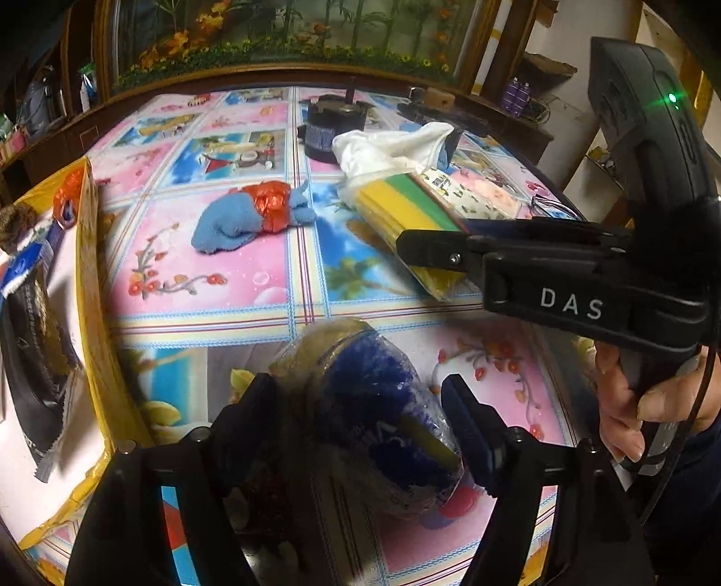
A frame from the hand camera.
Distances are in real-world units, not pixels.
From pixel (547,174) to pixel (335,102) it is 1723 millimeters.
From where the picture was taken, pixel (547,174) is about 1299 millimeters away.
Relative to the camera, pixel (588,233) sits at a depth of 106 millimeters.
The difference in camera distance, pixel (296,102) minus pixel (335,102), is 164 millimeters.
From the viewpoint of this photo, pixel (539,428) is 132 millimeters away.
